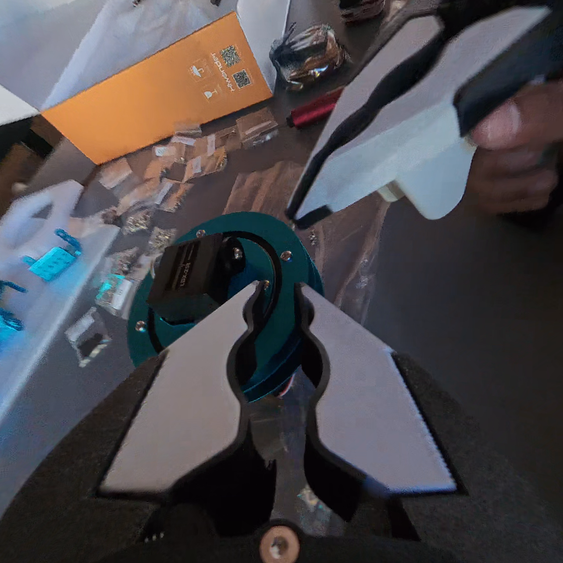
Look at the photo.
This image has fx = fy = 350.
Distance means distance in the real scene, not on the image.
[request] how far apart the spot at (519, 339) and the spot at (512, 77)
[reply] 5.6 inches
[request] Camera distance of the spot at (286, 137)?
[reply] 15.0 inches
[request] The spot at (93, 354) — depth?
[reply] 12.9 inches
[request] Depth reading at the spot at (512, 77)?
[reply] 4.7 inches
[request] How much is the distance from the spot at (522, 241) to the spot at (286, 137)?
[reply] 9.7 inches
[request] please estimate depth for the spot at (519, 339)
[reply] 7.8 inches
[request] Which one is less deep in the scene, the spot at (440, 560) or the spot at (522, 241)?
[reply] The spot at (440, 560)
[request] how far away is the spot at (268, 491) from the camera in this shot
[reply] 8.0 inches
